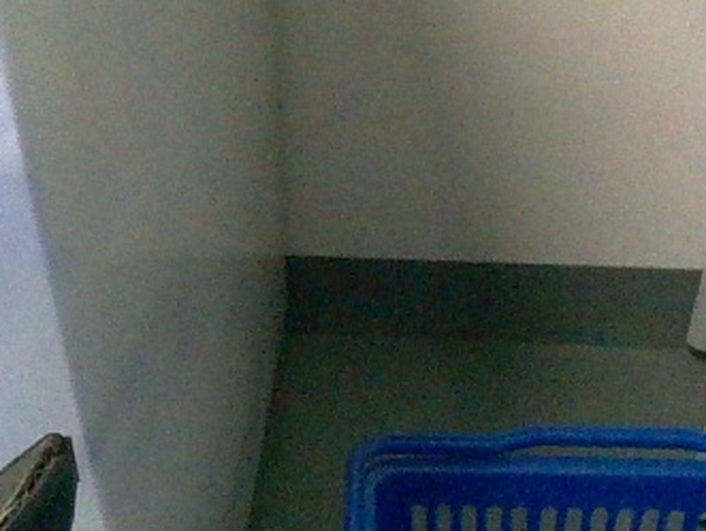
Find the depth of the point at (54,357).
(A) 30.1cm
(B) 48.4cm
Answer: A
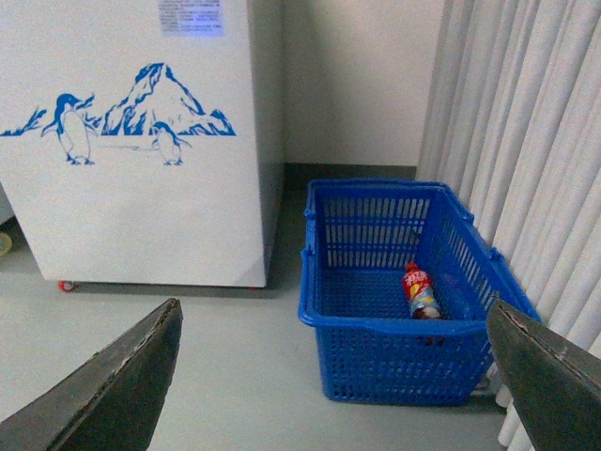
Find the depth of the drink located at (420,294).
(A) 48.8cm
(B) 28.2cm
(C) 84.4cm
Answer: C
